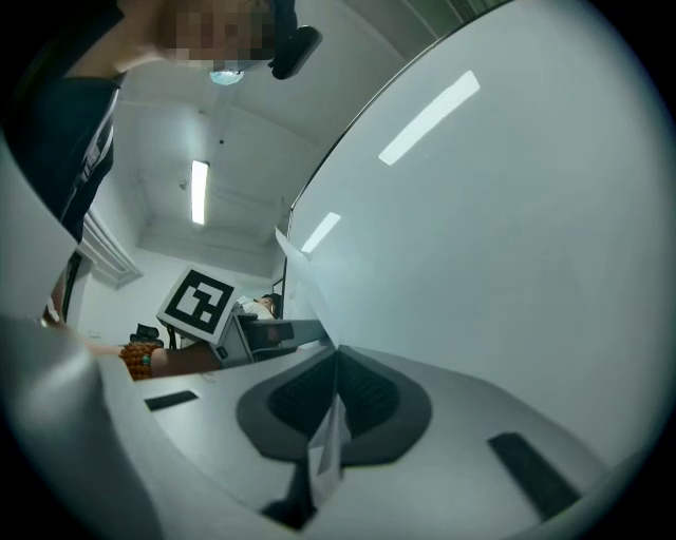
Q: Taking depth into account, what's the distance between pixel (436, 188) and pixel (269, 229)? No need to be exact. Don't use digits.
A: Three hundred thirty-eight centimetres.
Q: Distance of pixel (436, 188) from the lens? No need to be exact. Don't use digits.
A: Twelve centimetres.
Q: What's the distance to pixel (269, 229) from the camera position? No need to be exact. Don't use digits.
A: Three hundred seven centimetres.
